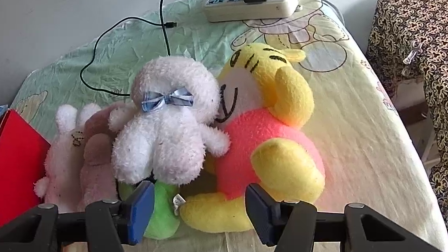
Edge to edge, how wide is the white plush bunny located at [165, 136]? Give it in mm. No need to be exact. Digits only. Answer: 90
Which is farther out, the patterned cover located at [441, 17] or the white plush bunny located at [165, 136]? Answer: patterned cover
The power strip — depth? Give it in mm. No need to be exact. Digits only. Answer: 469
